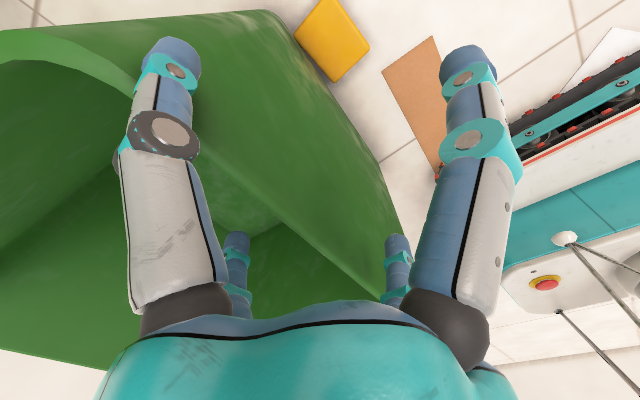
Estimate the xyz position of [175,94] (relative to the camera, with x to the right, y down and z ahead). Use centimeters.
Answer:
(-4.0, -3.0, 6.8)

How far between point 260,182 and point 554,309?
0.690 metres

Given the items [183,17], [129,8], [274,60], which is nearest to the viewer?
[183,17]

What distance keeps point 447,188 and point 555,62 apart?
0.556m

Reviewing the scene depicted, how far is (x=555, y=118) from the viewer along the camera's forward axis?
42.4cm

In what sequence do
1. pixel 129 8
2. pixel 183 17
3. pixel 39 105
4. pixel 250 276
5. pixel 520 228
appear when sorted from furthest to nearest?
1. pixel 250 276
2. pixel 520 228
3. pixel 129 8
4. pixel 183 17
5. pixel 39 105

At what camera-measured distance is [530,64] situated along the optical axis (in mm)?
409

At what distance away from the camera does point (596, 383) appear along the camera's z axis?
1319mm

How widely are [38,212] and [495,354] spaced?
2081 mm

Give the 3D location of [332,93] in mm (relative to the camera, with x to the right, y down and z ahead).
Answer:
(23, -199, 453)

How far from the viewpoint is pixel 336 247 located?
160 millimetres

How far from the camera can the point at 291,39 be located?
0.364 m

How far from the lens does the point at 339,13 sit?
1.160ft

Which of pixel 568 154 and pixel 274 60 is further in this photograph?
pixel 568 154

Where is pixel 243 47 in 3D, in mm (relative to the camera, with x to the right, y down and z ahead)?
(-59, -118, 187)

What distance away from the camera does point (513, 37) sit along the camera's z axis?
384mm

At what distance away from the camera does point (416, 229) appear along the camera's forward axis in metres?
0.710

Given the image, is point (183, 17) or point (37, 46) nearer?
point (37, 46)

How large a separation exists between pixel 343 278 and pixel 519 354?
1.733m

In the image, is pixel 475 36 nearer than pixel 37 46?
No

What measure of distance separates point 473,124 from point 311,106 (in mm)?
239

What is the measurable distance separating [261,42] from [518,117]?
504 mm

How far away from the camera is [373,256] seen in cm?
21.4
